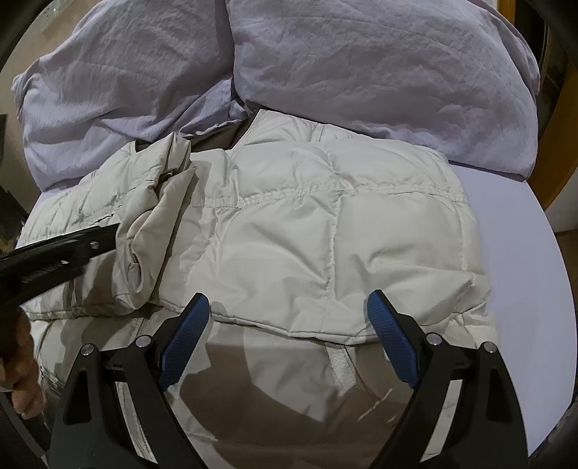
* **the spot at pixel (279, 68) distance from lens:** 208 mm
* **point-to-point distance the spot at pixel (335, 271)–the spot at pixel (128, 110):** 367 mm
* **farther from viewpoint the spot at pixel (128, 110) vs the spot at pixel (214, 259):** The spot at pixel (128, 110)
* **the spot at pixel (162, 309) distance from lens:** 133 mm
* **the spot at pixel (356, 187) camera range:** 148 mm
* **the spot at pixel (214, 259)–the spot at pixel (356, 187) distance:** 110 mm
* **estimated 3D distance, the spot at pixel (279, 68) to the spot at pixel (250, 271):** 233 mm
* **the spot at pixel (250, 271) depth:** 131 mm
